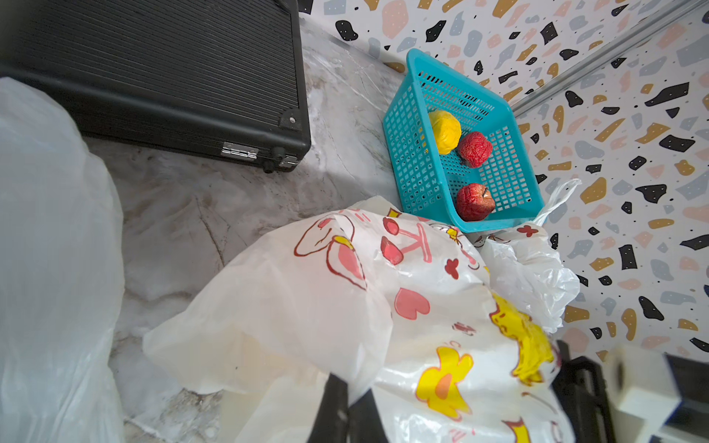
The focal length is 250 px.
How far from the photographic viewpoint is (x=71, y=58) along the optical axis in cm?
16.5

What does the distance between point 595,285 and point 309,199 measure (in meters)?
0.72

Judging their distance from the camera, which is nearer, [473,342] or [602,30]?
[473,342]

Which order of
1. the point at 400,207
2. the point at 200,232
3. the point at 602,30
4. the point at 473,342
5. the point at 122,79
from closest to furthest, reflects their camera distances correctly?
1. the point at 473,342
2. the point at 122,79
3. the point at 200,232
4. the point at 400,207
5. the point at 602,30

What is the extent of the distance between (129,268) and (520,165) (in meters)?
0.65

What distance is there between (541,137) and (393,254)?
0.76 meters

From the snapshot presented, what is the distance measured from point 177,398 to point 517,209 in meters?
0.62

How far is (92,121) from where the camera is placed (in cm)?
18.9

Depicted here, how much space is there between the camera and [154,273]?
8.30 inches

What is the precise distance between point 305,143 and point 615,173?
2.399 ft

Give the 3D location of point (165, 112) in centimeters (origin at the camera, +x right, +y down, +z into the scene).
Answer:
(-14.4, -8.6, 19.4)

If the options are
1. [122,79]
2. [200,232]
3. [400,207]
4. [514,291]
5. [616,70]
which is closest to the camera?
[122,79]

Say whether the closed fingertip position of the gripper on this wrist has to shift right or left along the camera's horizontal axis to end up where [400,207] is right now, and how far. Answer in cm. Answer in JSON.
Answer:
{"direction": "right", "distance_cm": 8.2}

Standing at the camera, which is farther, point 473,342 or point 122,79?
point 122,79

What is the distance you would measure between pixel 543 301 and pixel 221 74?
442 millimetres

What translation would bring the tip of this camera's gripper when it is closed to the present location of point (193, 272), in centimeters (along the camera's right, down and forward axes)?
(-14.3, -1.4, 13.1)

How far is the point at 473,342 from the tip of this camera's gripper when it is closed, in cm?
9.3

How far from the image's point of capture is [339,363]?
0.10 metres

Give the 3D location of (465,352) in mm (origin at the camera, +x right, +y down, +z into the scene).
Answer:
(66, 66, 143)

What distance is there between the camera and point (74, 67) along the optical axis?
165 millimetres

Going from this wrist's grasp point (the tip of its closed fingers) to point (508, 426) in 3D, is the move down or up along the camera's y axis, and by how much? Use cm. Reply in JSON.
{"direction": "down", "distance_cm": 4.2}

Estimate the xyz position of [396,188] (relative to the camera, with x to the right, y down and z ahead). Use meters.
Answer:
(0.076, -0.066, 0.417)

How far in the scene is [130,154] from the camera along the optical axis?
221 mm

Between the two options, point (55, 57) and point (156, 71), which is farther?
point (156, 71)

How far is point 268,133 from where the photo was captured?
0.780 ft

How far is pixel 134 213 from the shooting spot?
0.21m

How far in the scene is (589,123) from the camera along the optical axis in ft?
2.00
